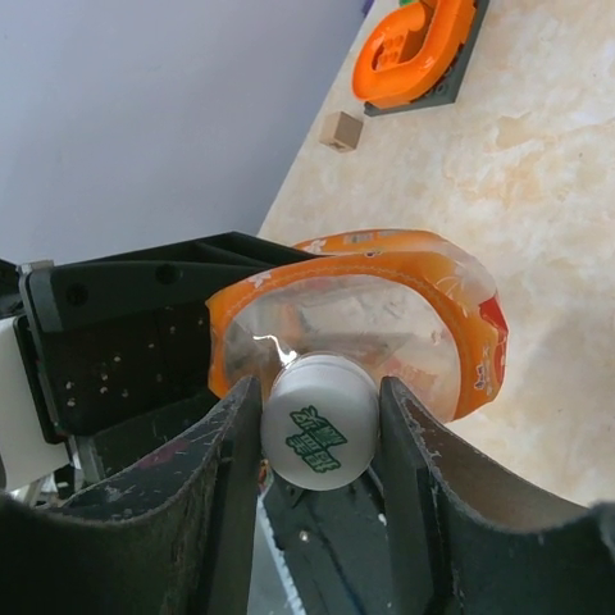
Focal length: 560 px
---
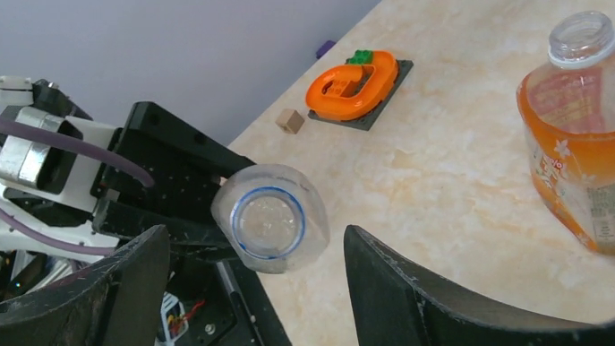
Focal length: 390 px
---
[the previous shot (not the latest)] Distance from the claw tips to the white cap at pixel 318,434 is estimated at 1.7 centimetres.
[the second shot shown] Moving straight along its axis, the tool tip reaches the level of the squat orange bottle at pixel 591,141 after 8.3 centimetres.
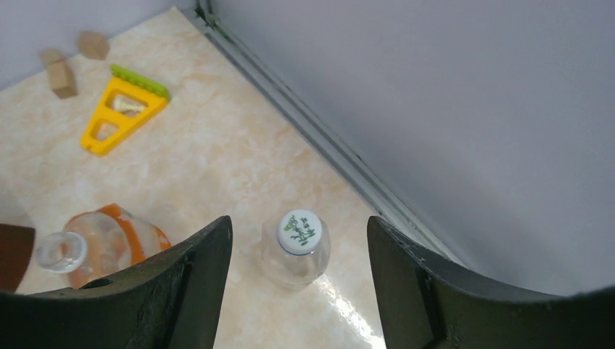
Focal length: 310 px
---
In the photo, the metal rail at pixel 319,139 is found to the right of the gripper.
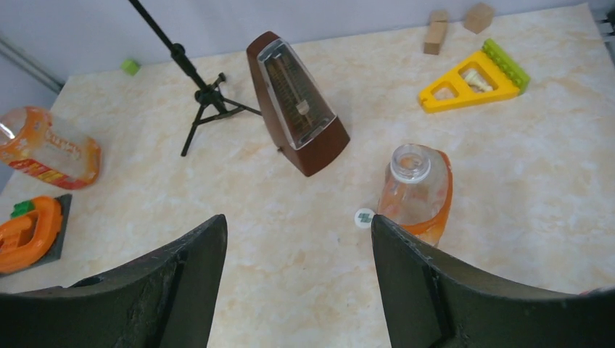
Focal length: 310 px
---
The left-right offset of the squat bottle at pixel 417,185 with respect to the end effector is 9.2 centimetres right.
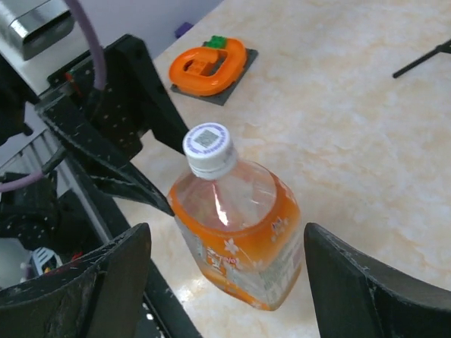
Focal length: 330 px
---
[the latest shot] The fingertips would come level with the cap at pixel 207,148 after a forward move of 5.9 centimetres.
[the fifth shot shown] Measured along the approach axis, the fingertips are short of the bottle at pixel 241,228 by 3.8 centimetres.
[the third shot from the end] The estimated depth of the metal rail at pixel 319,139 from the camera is 51.6 centimetres.
